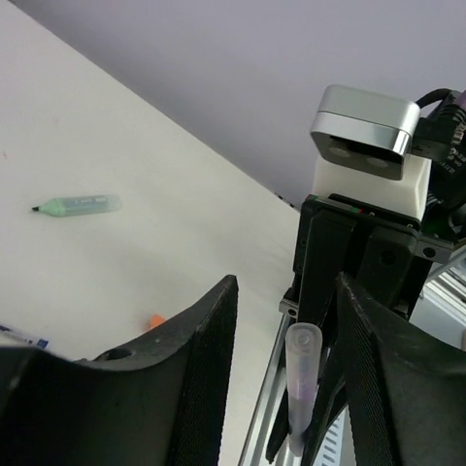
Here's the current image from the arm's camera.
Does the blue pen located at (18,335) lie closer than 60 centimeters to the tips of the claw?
yes

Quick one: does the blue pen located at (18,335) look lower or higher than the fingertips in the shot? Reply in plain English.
In the shot, the blue pen located at (18,335) appears lower than the fingertips.

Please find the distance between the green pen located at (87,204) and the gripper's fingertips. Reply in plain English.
Approximately 42.0 centimeters.

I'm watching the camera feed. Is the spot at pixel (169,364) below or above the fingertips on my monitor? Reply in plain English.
In the photo, the spot at pixel (169,364) is below the fingertips.

